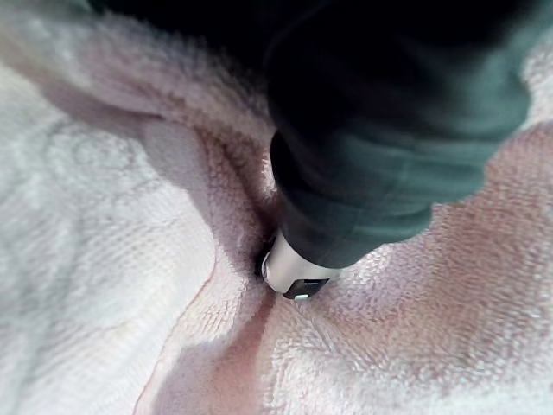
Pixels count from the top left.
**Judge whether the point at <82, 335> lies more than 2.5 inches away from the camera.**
Yes.

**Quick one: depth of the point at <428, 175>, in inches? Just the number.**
2.8

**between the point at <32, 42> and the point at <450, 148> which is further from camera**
point at <32, 42>

